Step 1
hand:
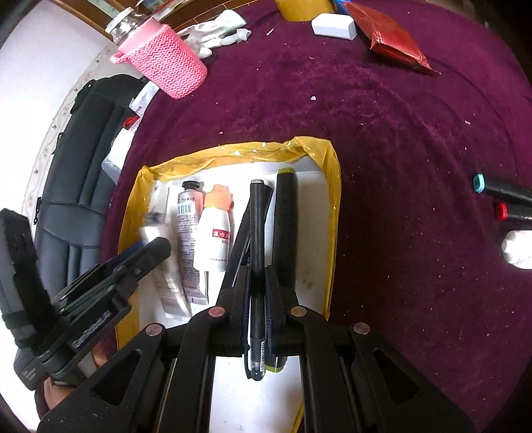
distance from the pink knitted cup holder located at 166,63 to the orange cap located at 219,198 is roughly 8.9 inches
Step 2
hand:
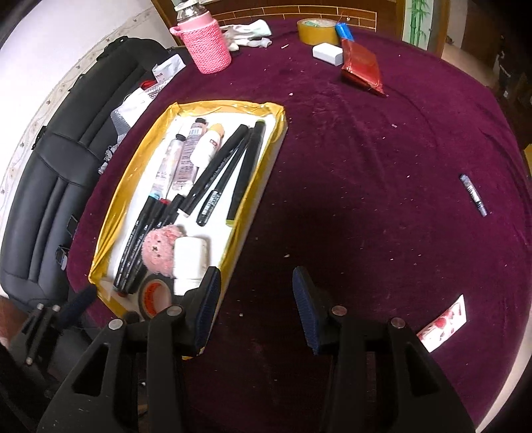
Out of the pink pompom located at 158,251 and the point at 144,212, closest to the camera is the pink pompom located at 158,251.
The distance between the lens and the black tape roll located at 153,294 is 8.2 inches.
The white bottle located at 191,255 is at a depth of 7.3 inches.
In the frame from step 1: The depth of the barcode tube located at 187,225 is 6.9 inches.
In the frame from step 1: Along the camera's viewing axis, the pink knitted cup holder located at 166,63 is 8.1 inches out.
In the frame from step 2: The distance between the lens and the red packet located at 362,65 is 9.3 inches.
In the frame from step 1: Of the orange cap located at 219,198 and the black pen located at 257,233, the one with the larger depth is the orange cap.
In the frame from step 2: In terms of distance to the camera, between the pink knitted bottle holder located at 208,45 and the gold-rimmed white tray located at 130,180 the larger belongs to the pink knitted bottle holder.
